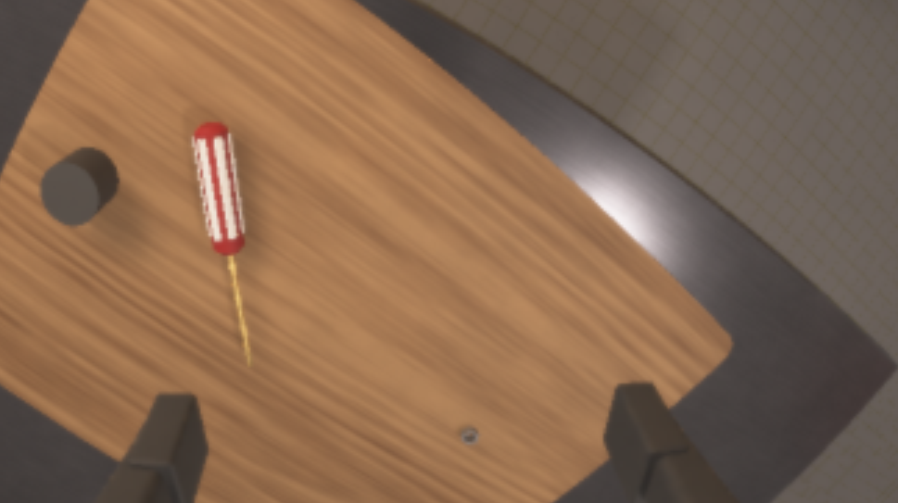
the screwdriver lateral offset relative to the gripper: 7.6 centimeters left.
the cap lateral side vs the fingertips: Left.
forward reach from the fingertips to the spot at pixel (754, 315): 20.4 centimeters.
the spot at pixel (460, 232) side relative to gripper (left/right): Right.
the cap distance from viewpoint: 27.9 centimeters.
